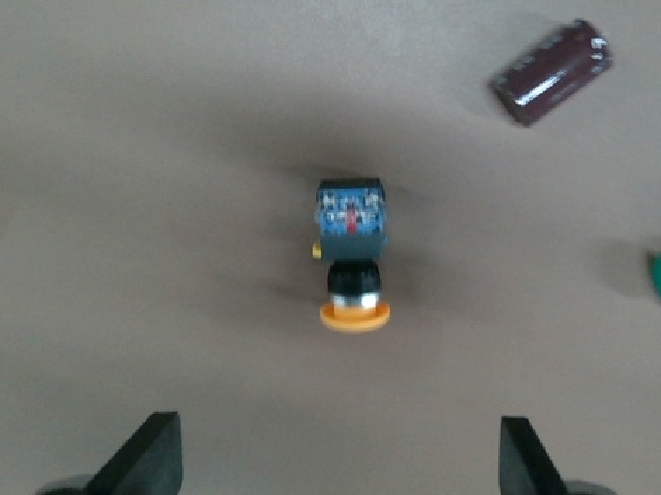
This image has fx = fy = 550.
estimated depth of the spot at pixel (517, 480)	5.0 inches
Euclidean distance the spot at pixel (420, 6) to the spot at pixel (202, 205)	6.3 inches
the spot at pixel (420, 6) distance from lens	10.6 inches
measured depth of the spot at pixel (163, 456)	5.7 inches
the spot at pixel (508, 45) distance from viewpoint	10.7 inches
